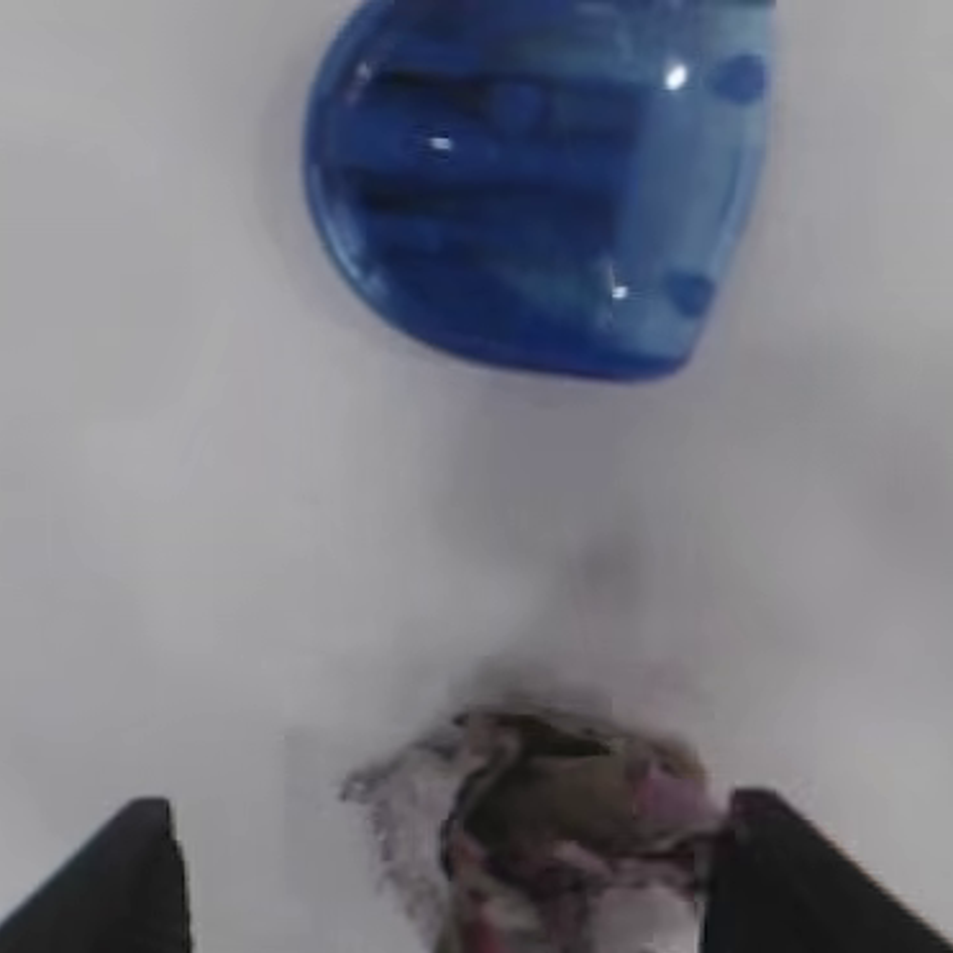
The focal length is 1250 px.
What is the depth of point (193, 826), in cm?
15.3
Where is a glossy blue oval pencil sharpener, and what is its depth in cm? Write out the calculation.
Position in the image: (536, 167)
Endpoints: (308, 189), (754, 189)
Apparent size = 754 - 308 = 446 px
True size ≈ 3.9 cm
Depth = focal length * true size / apparent size = 1250 * 3.9 / 446 = 10.9 cm
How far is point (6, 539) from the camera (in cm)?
14.0
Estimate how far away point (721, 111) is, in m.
0.107
